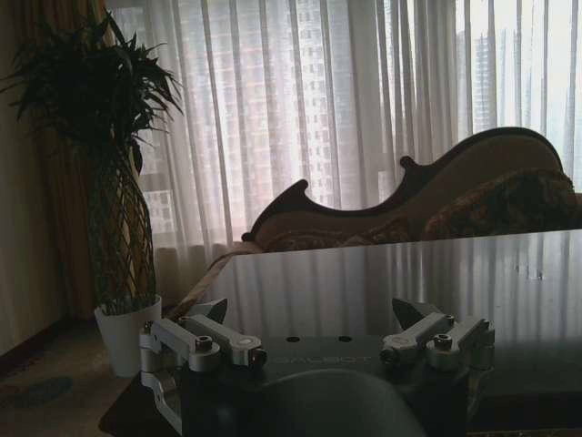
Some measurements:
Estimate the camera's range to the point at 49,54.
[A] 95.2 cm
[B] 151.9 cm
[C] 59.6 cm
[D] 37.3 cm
[B] 151.9 cm
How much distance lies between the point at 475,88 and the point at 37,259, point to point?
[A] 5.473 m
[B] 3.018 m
[B] 3.018 m
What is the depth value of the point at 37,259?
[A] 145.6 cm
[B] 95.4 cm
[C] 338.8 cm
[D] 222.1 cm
[D] 222.1 cm
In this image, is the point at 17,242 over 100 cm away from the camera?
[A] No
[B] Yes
[B] Yes
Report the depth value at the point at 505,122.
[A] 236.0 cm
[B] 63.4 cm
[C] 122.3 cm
[A] 236.0 cm
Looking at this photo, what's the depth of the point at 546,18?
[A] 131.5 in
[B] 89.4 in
[B] 89.4 in
